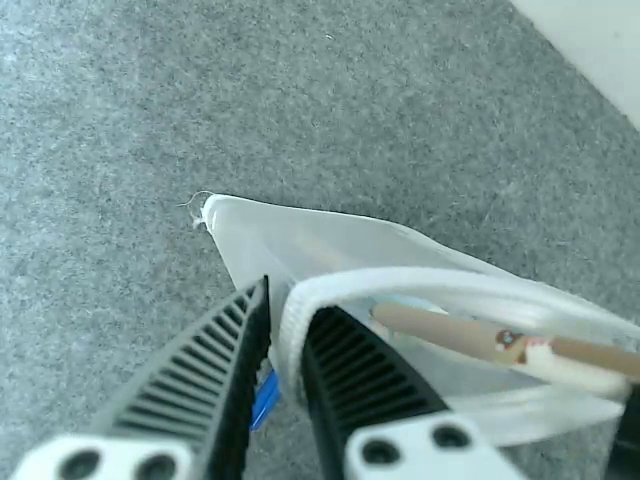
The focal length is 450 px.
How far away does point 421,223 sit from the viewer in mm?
318

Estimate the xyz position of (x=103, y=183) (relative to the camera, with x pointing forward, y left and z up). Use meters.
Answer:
(0.272, 0.129, 0.037)

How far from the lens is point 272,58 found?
1.007 ft

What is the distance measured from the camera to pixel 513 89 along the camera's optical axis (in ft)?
1.149

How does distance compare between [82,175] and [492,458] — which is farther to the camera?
[82,175]

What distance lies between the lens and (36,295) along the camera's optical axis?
0.258m

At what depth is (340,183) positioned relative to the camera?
1.005 feet

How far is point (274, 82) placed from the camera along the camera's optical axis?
0.999ft

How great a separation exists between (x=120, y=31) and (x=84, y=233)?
129 millimetres

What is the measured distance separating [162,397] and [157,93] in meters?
0.245

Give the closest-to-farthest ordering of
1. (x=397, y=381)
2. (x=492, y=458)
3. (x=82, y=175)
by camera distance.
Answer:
(x=492, y=458) → (x=397, y=381) → (x=82, y=175)

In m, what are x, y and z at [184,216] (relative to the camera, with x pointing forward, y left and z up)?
(0.280, 0.084, 0.018)

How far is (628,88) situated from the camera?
369 millimetres

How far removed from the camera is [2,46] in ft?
0.875

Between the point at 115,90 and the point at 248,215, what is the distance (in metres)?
0.112

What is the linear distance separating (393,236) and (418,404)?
0.749 ft

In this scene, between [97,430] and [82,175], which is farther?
[82,175]

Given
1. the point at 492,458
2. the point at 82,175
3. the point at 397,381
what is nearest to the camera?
the point at 492,458

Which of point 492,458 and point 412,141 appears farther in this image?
point 412,141

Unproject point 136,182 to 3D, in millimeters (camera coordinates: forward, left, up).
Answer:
(276, 111, 39)

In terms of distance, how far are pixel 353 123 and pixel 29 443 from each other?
10.87 inches

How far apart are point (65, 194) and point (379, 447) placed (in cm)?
25.7

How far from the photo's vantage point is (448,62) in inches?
13.36
